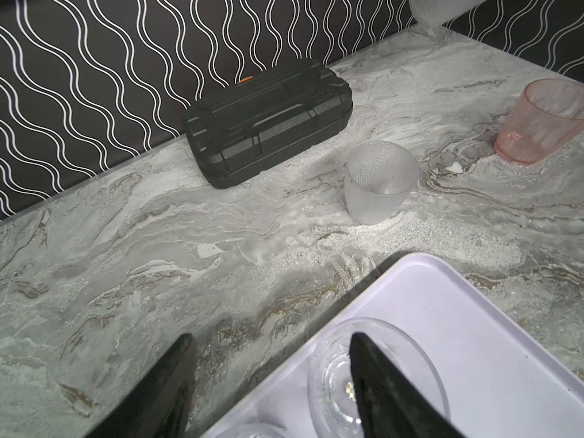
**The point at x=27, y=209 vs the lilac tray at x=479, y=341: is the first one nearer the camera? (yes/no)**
no

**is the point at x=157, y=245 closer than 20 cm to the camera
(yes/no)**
no

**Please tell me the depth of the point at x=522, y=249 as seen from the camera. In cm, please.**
29.5 cm

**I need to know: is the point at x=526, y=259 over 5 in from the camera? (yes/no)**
yes

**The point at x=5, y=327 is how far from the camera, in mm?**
277 mm

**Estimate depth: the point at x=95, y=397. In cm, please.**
24.2 cm

